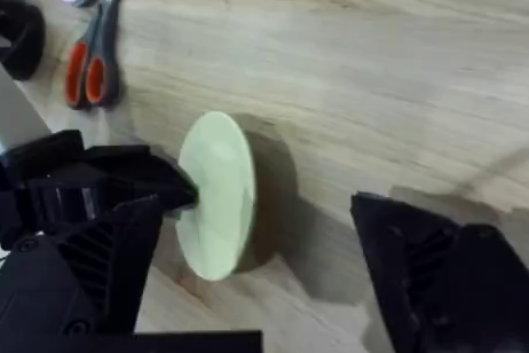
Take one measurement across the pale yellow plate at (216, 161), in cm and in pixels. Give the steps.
True span ~ 11.0 cm
Edge pixels: (213, 280), (219, 113)
Span in the image = sqrt((219 - 213)**2 + (280 - 113)**2) = 167 px
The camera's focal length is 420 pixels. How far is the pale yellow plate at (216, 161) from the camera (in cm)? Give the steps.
Depth = focal length * true span / span in the image = 420 * 11.0 / 167 = 27.7 cm
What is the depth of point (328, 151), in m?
0.260
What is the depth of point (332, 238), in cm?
25.5
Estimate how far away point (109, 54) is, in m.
0.398
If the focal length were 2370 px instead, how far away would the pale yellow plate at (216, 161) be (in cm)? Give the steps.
Depth = focal length * true span / span in the image = 2370 * 11.0 / 167 = 156.1 cm
